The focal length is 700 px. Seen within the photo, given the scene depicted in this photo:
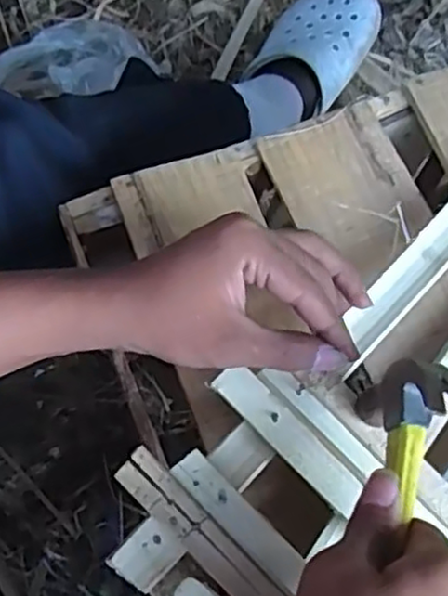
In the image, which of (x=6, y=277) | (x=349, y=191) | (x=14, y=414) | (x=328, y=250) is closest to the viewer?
(x=6, y=277)

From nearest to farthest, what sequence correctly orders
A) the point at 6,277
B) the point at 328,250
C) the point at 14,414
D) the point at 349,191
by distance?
the point at 6,277, the point at 328,250, the point at 349,191, the point at 14,414

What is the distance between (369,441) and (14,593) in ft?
1.617

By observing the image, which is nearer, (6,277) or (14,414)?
(6,277)

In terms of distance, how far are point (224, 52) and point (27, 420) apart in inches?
20.80

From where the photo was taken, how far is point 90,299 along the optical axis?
367 millimetres

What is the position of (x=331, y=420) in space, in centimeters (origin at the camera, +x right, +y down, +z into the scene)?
(6.0, 6.9, 38.9)

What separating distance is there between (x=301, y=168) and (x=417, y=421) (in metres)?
0.221

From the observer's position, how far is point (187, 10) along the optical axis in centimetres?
93.4

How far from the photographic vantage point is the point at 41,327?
36.7 cm

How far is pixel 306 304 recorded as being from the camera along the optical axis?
0.367m

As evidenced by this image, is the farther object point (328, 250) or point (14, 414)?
point (14, 414)

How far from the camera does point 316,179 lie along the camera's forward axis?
487mm

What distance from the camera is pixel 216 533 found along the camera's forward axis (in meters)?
0.351

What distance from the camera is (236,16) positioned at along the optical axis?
3.065ft

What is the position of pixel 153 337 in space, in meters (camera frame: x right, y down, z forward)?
(-0.038, 0.021, 0.369)

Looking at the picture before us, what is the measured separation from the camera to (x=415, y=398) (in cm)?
33.2

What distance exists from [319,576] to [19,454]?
1.808ft

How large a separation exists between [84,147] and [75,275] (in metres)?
0.162

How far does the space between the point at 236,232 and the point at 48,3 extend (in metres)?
0.709

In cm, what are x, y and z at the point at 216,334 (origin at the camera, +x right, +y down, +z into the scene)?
(-0.4, 2.0, 36.2)

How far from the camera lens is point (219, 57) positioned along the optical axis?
0.923 metres
